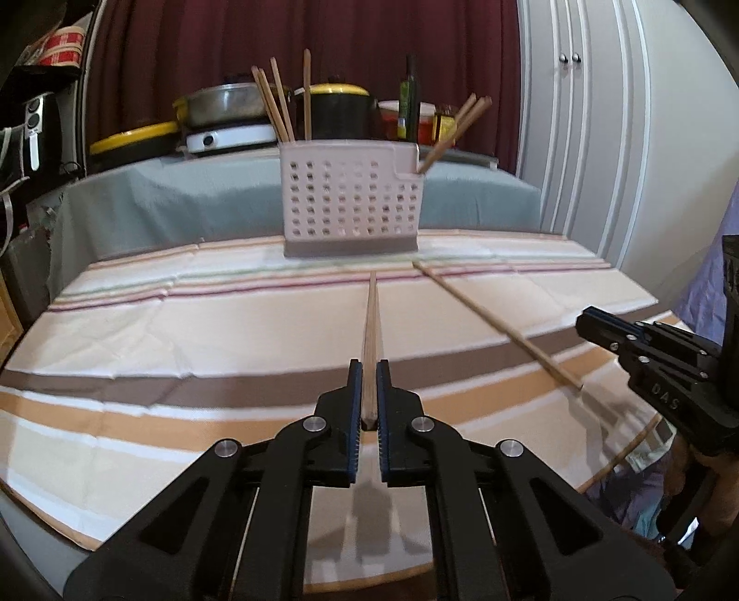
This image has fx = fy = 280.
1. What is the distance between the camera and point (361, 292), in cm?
Somewhere near 29.1 centimeters.
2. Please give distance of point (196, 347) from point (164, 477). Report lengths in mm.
119 millimeters or so.
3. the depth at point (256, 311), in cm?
The camera is 25.4 centimeters from point (256, 311).
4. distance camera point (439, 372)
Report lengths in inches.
Maybe 7.9 inches.
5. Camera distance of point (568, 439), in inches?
Estimated at 5.6 inches.
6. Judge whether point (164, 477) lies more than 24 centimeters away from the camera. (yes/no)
No.
